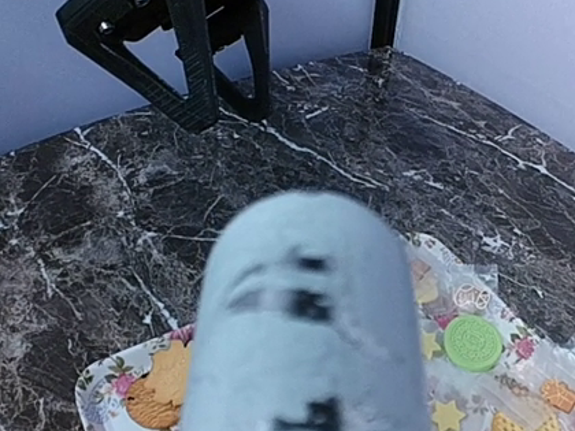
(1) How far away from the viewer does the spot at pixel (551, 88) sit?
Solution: It's about 54.9 cm away.
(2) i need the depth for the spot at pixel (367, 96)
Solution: 59.5 cm.
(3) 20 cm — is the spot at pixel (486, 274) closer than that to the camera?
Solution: No
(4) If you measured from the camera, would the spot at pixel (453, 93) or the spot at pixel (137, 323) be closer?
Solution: It's the spot at pixel (137, 323).
